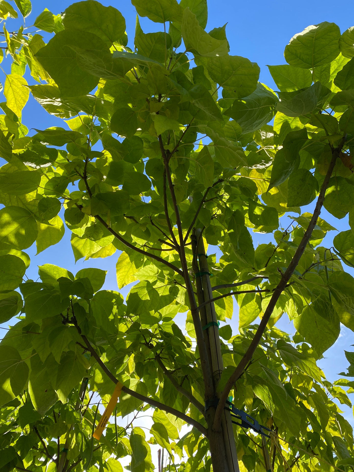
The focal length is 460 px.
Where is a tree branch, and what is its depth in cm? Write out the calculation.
Pixel: (276, 290)
Edge pixels: (213, 426), (345, 136)
Size in pixels = √((345 − 213)² + (426 − 136)²) = 319 px
Physical size ≈ 90.8 cm
Distance from the camera = focal length × physical size / size in pixels = 460 × 90.8 / 319 = 130.9 cm
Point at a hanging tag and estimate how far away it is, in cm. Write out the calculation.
Pixel: (107, 412)
Edge pixels: (96, 439), (121, 383)
Size in pixels = √((121 − 96)² + (439 − 383)²) = 61 px
Physical size ≈ 20.9 cm
Distance from the camera = focal length × physical size / size in pixels = 460 × 20.9 / 61 = 157.6 cm
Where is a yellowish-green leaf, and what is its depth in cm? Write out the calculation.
Pixel: (16, 93)
Edge pixels: (13, 73), (19, 117)
Size in pixels = √((19 − 13)² + (117 − 73)²) = 44 px
Physical size ≈ 18.4 cm
Distance from the camera = focal length × physical size / size in pixels = 460 × 18.4 / 44 = 192.4 cm
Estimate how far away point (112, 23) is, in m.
1.25
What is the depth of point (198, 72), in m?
1.36
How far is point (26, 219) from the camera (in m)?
1.63
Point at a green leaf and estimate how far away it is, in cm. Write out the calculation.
Pixel: (68, 61)
Edge pixels: (67, 31), (72, 96)
Size in pixels = √((72 − 67)² + (96 − 31)²) = 65 px
Physical size ≈ 17.5 cm
Distance from the camera = focal length × physical size / size in pixels = 460 × 17.5 / 65 = 123.8 cm
